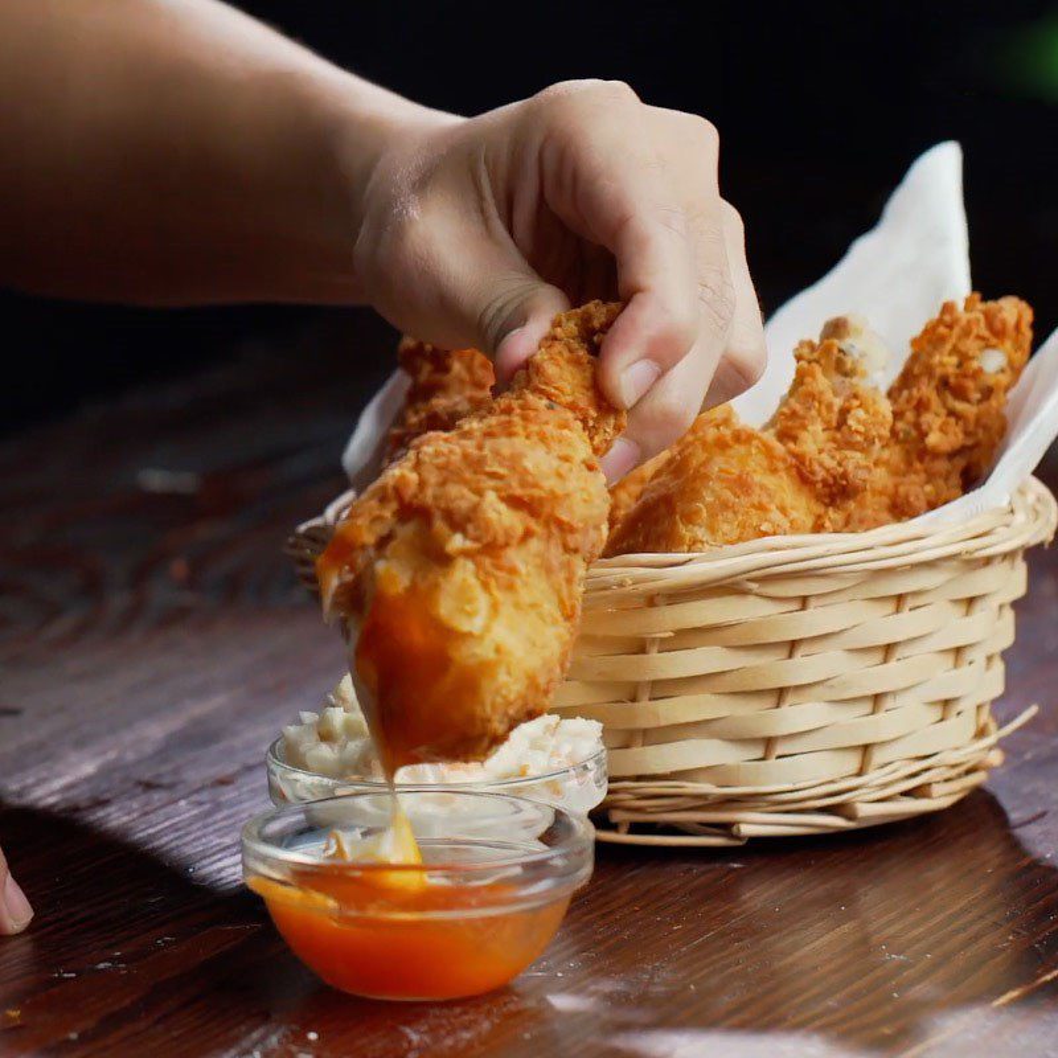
**Range to the glass bowl with orange sauce at pixel (425,903)?**
Roughly 59.6 cm from the viewpoint.

**Along the viewing direction, how far away is the glass bowl rim at pixel (352,866)?**
Roughly 59.7 cm.

**What's the range from the camera to the spot at pixel (639,788)?**
The camera is 71.6 cm from the spot at pixel (639,788).

**From the camera, how far is the fried chicken piece at pixel (476,556)?**
Estimated at 58.4 cm.

**I'd like the distance from the camera to the spot at pixel (441,701).**
The depth is 57.7 cm.

**Depth estimate for the spot at pixel (400,583), please.**
Roughly 58.2 cm.

**what depth is the spot at pixel (132,86) at**
Approximately 86.4 cm.

**Length of the straight line joining the glass bowl rim at pixel (352,866) and the fried chicken piece at pixel (476,556)?**
Around 8.0 cm.

